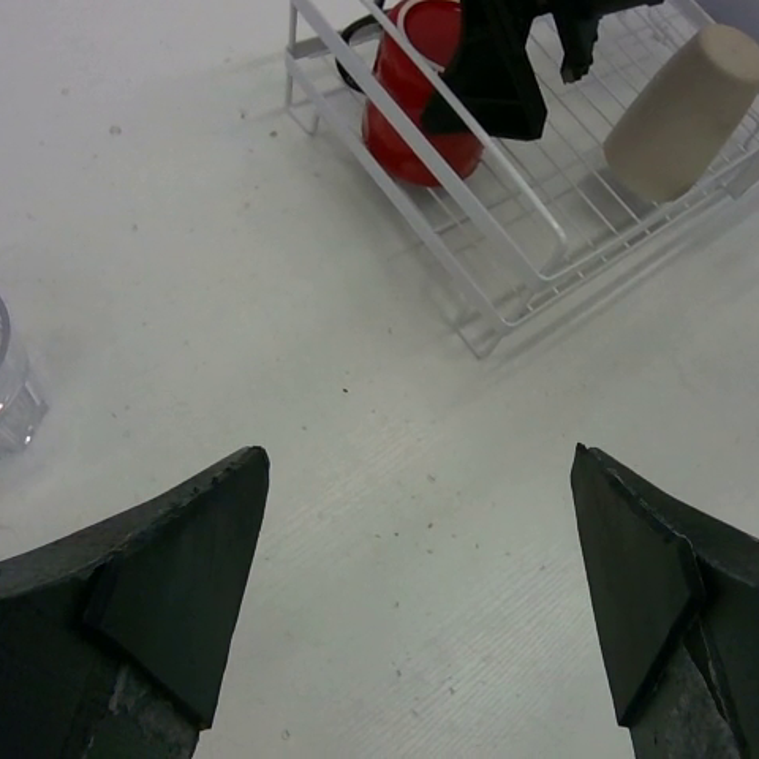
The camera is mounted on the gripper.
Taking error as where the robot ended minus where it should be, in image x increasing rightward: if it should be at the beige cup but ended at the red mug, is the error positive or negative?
Negative.
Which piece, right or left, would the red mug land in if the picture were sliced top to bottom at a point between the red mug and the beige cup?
Left.
